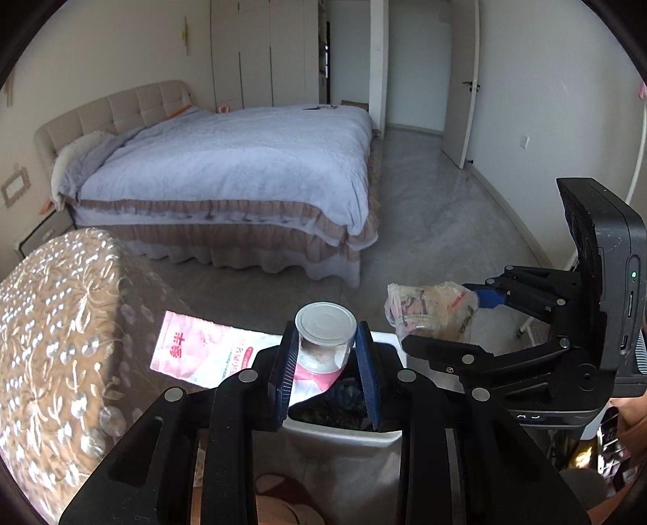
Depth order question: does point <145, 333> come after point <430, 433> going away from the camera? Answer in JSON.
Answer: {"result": true}
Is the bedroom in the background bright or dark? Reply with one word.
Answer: Bright
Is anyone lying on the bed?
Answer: No, nobody is lying on the bed.
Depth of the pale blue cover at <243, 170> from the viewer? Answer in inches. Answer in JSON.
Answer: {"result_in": 26.7}
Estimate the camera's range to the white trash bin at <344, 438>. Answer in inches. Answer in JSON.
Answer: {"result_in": 12.0}
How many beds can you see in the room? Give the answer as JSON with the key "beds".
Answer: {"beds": 1}
